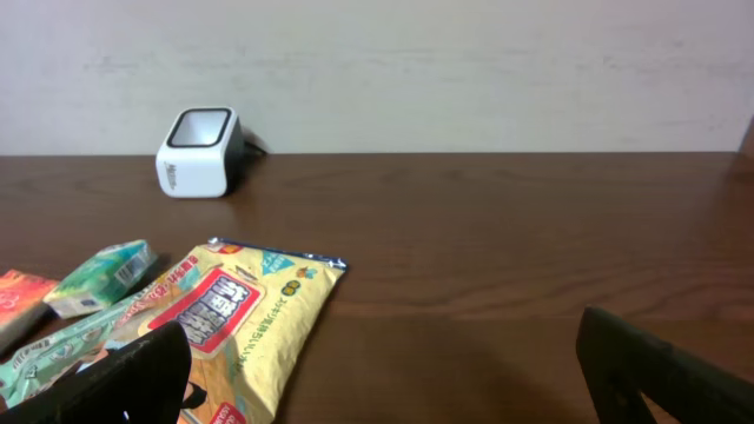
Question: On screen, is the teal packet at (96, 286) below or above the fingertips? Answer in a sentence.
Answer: In the image, the teal packet at (96, 286) is above the fingertips.

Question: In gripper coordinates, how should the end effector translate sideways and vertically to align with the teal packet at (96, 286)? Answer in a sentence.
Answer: The sideways and vertical offset from the gripper's axis to the teal packet at (96, 286) is 225 millimetres to the left and 111 millimetres down.

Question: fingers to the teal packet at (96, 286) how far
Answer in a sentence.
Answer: The straight-line distance between the gripper tips and the teal packet at (96, 286) is 308 millimetres.

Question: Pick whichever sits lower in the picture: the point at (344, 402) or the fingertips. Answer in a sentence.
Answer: In the picture, the point at (344, 402) appears lower than the fingertips.

